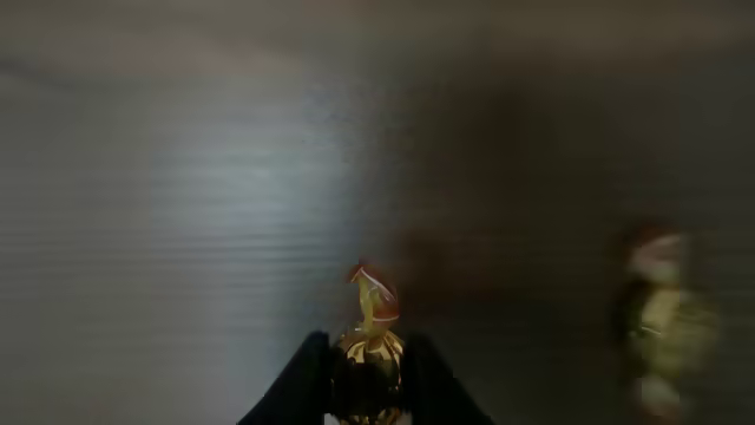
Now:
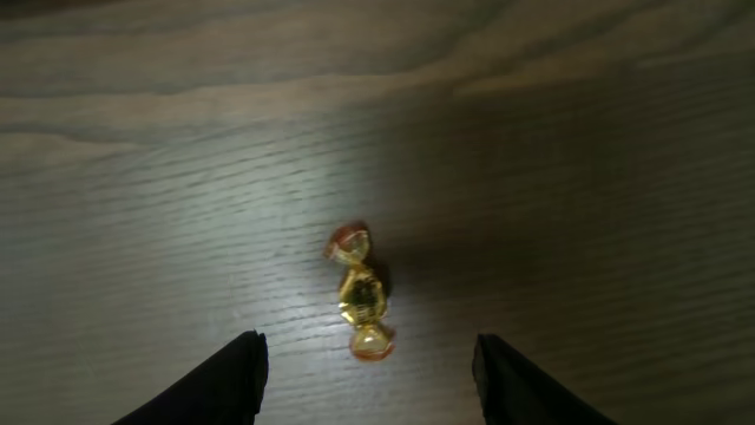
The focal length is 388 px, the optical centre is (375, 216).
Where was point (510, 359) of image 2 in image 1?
on the gripper
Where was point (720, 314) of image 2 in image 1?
out of view
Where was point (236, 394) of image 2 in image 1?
on the gripper
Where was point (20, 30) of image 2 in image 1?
out of view
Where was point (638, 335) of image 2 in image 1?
out of view
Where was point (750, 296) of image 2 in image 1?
out of view
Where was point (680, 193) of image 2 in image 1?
out of view
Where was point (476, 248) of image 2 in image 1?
out of view
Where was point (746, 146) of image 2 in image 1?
out of view
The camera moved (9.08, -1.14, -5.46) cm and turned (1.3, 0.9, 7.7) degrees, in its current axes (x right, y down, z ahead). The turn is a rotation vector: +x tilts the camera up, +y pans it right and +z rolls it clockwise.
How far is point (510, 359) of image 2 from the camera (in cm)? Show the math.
Same point in image 1: it moves with the camera, so can't triangulate
Depth by eye ~ 8.0 cm
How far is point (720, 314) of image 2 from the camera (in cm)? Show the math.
Same point in image 1: out of view, so can't triangulate
Depth by eye ~ 17.1 cm
